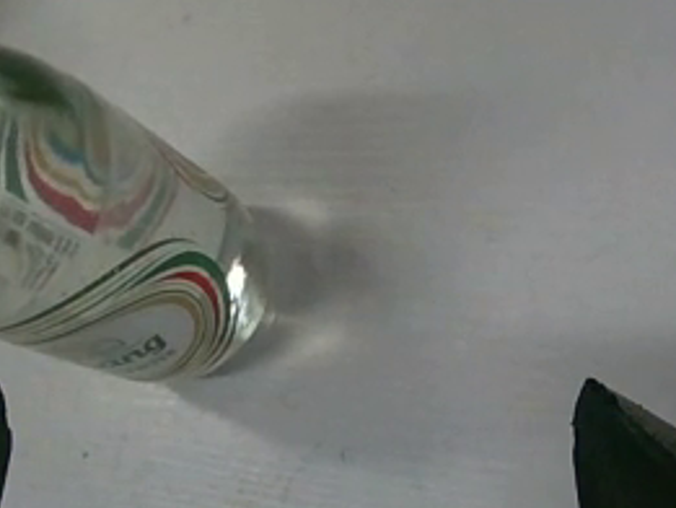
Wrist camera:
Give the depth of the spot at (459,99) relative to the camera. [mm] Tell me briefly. From the lens, the spot at (459,99) is about 308 millimetres away.
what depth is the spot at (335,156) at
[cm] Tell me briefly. From where the picture was taken, the spot at (335,156) is about 31.8 centimetres away.
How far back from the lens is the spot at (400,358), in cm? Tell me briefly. Looking through the camera, the spot at (400,358) is about 29.1 centimetres away.
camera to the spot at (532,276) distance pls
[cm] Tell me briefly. The camera sees the spot at (532,276) at a depth of 28.4 centimetres.
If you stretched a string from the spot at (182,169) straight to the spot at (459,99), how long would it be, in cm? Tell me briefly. Taking depth into account, the spot at (182,169) and the spot at (459,99) are 9.5 centimetres apart.
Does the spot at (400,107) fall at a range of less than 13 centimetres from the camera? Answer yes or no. No.
